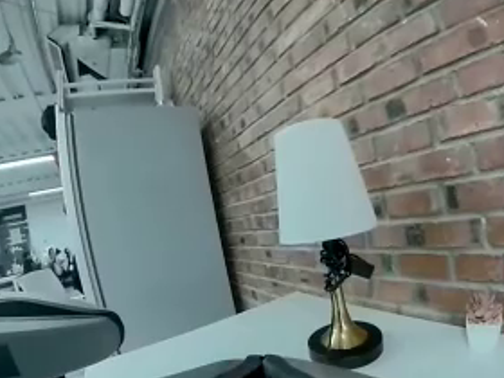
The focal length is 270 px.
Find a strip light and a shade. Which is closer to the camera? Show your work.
Strip light: pixel (47, 159), depth ≈ 311.1 cm
Shade: pixel (323, 200), depth ≈ 36.7 cm
Depths: 36.7 < 311.1
Closer to the camera: shade
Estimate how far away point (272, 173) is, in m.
0.820
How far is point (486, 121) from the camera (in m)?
0.323
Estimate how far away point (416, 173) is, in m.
0.442
